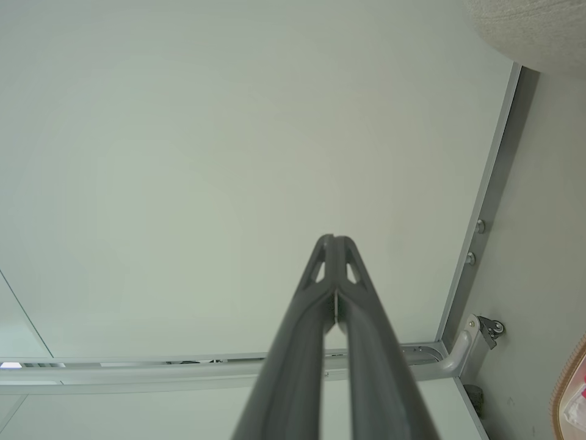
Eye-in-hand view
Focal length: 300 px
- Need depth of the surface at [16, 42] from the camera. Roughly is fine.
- 52 cm
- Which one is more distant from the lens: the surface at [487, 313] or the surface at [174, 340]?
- The surface at [174, 340]
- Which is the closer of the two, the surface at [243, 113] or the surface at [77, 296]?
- The surface at [243, 113]
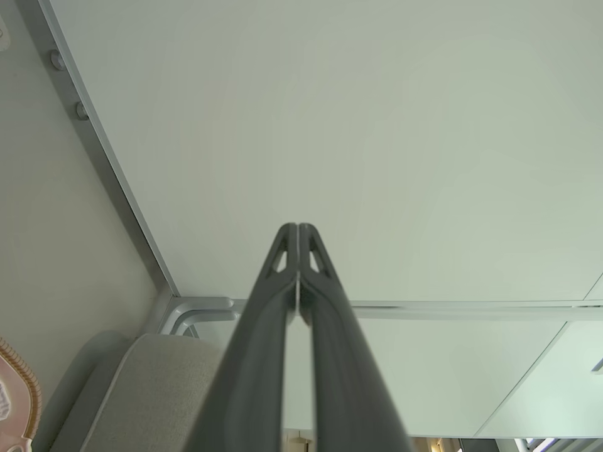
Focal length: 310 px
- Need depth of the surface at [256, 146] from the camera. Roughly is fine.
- 58 cm
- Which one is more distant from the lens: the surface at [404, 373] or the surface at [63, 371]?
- The surface at [404, 373]
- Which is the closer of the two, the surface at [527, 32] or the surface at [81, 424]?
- The surface at [527, 32]
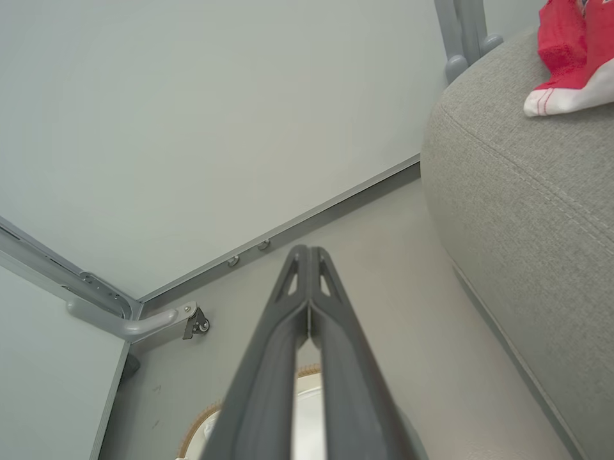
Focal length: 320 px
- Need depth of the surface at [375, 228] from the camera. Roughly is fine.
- 72 cm
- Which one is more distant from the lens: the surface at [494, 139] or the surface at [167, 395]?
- The surface at [167, 395]
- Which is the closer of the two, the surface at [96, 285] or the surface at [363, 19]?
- The surface at [363, 19]
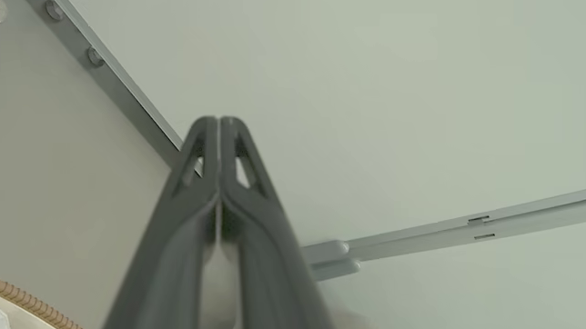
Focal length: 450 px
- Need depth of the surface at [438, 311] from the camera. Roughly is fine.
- 110 cm
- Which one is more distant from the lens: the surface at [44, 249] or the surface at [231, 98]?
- The surface at [231, 98]
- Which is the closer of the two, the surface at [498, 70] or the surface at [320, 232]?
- The surface at [498, 70]
